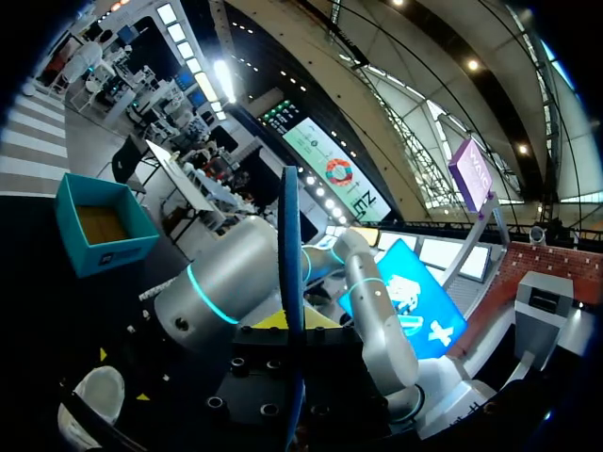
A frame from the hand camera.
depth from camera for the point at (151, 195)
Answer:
Depth: 232.7 cm.
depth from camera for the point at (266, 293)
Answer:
Depth: 22.0 cm.
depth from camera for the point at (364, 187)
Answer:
Depth: 616.7 cm.
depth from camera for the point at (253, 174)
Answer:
Depth: 614.2 cm.
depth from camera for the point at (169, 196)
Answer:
Depth: 250.4 cm.
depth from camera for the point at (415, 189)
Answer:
Depth: 541.1 cm.
